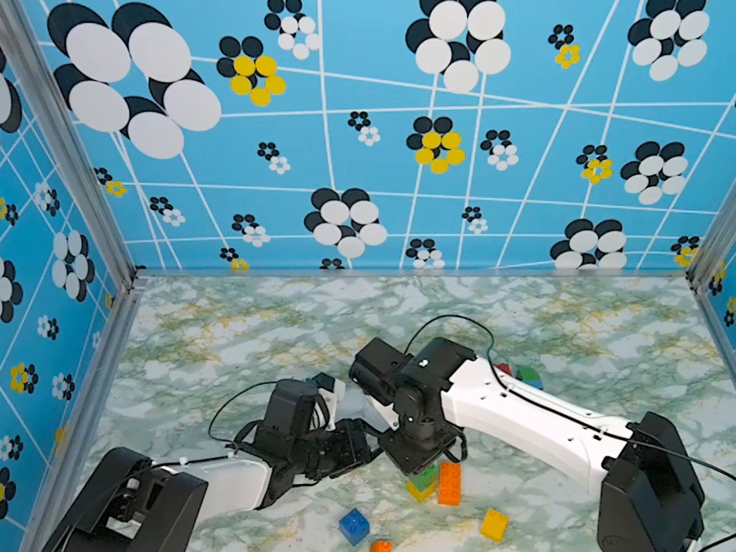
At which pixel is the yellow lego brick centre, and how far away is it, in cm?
(495, 524), 88.4 cm
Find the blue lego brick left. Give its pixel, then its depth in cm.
(354, 527), 86.0 cm
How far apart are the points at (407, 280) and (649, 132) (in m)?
0.506
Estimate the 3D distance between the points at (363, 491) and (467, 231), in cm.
56.4
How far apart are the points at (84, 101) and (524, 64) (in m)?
0.710
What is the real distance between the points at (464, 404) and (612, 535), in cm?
17.7
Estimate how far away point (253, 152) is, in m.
1.061
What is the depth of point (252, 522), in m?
0.903
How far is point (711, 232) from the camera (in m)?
1.180
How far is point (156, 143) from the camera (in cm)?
104.3
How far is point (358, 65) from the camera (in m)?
0.943
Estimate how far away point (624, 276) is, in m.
1.245
